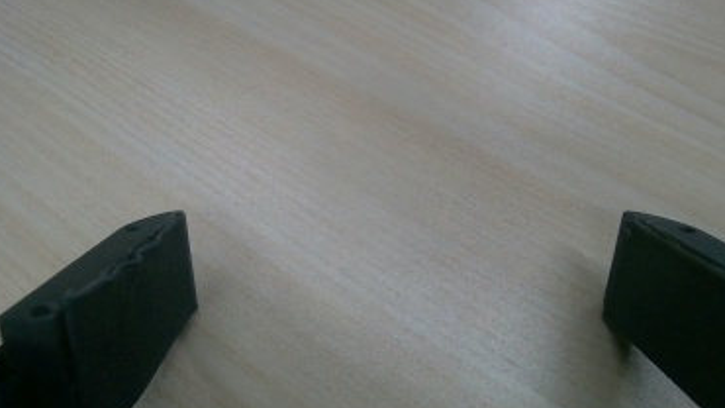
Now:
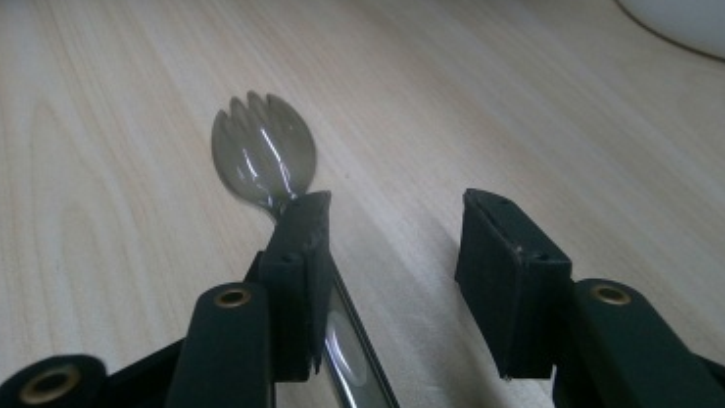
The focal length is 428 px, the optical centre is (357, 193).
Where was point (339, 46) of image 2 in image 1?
out of view
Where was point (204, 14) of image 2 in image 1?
out of view
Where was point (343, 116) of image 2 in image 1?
out of view
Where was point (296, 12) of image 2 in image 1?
out of view
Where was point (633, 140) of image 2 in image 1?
out of view
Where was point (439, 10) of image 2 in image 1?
out of view
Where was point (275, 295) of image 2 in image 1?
on the gripper
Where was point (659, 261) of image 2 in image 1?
out of view
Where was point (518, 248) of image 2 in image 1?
on the gripper
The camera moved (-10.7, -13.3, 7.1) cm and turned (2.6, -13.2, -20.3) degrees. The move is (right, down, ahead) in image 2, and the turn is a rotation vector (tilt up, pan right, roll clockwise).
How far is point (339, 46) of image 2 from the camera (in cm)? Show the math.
Same point in image 1: out of view, so can't triangulate
Depth ≈ 15.9 cm
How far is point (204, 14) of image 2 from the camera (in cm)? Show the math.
Same point in image 1: out of view, so can't triangulate
Depth ≈ 17.0 cm
